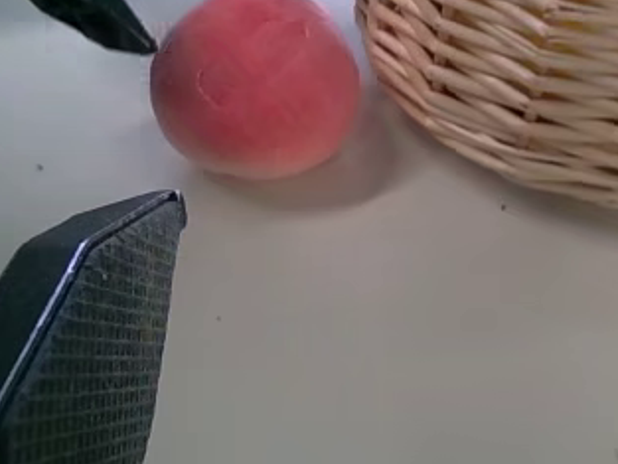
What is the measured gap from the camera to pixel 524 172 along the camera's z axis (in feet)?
0.842

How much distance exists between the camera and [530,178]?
0.256 meters

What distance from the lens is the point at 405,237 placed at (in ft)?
0.894

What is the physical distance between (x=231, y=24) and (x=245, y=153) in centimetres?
4.2

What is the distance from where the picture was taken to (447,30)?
9.43 inches

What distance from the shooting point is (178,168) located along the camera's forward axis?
0.296 metres

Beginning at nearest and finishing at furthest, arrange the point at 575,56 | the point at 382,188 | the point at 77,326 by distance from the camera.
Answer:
the point at 77,326 < the point at 575,56 < the point at 382,188

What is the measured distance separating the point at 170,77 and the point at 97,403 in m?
0.194

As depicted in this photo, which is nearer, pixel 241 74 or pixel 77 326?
pixel 77 326

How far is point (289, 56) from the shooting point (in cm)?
25.6

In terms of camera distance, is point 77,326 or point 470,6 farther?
point 470,6

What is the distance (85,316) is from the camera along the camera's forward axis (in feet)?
0.240

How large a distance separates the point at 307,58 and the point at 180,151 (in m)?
0.055

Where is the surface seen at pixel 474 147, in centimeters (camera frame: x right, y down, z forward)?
(5.7, -2.9, 26.4)

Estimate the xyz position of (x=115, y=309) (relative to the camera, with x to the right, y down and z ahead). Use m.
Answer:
(-0.019, 0.008, 0.080)

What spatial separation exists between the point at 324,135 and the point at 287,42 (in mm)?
34

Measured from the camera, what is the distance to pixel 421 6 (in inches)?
9.64

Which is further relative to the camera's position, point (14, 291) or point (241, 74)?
point (241, 74)

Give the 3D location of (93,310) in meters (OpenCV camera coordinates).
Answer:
(-0.020, 0.007, 0.075)

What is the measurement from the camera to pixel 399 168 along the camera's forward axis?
29.2 cm

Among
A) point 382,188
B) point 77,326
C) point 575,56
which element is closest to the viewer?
point 77,326

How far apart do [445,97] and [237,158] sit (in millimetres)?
73
